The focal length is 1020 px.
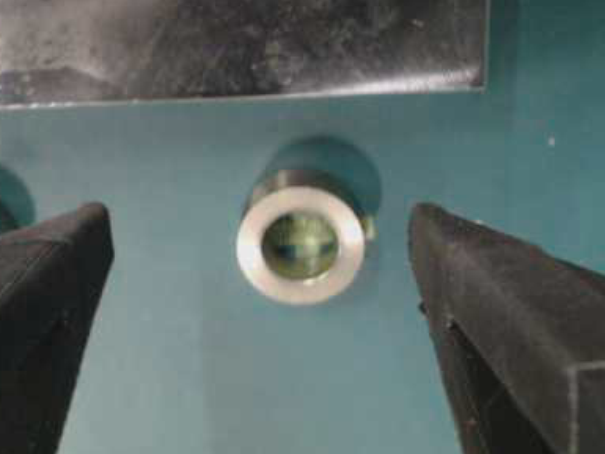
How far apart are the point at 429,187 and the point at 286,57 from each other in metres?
0.051

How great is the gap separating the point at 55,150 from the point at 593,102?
105mm

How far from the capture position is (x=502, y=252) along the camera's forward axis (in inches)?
4.88

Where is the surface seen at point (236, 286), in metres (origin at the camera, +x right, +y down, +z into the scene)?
(-0.014, 0.013, 0.212)

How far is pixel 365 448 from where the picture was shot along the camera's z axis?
22.9 centimetres

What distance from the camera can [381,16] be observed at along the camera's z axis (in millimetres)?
163

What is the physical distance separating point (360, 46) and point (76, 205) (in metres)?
0.072

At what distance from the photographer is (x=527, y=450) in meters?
0.122

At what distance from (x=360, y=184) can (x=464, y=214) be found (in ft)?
0.072

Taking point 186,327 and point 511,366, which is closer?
point 511,366

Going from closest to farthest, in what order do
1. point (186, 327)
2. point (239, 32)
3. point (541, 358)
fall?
point (541, 358) < point (239, 32) < point (186, 327)

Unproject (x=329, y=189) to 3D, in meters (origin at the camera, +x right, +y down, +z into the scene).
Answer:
(0.005, -0.007, 0.195)

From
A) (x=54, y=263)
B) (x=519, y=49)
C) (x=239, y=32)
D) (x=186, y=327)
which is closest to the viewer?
(x=54, y=263)

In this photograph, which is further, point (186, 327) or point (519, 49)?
point (186, 327)

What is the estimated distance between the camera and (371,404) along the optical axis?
8.84 inches

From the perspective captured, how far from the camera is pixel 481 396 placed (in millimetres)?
127

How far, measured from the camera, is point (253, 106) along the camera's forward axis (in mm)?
196

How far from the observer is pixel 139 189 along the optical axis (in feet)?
0.666

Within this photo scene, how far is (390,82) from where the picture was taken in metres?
0.167

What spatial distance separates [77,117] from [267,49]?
0.050 m

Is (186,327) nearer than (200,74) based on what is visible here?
No

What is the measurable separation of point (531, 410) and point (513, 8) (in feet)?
0.347

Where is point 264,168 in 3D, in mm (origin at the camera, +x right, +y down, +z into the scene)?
(-7, -12, 202)
